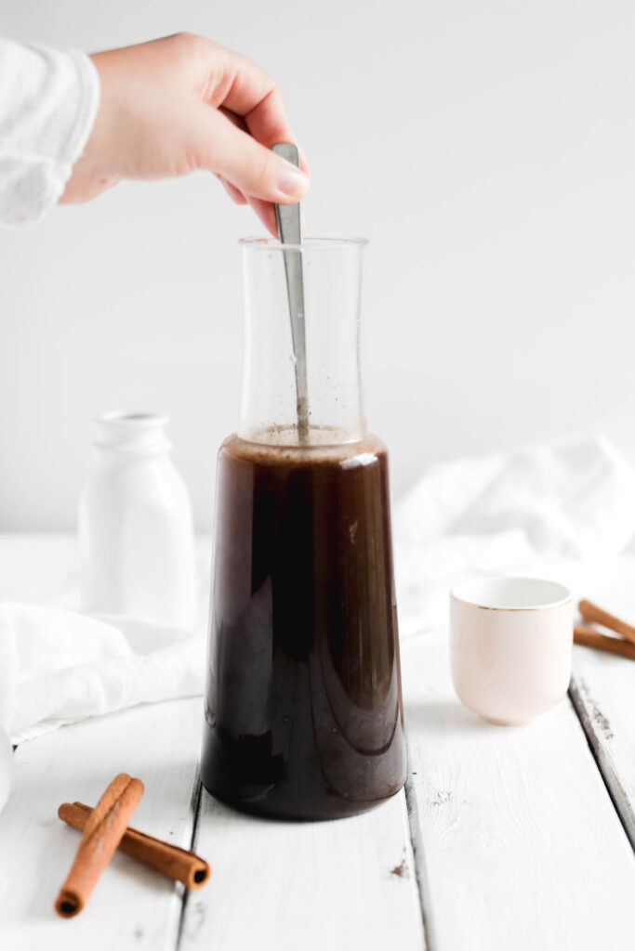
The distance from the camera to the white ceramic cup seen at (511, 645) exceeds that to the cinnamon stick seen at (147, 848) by 121 millimetres.
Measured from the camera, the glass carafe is 695 millimetres away.
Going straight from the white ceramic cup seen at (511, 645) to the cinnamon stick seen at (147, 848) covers 225 millimetres.
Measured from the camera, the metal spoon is 693 millimetres away.
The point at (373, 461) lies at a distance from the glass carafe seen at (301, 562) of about 59 millimetres.
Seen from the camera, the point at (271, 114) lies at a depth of 757 millimetres.
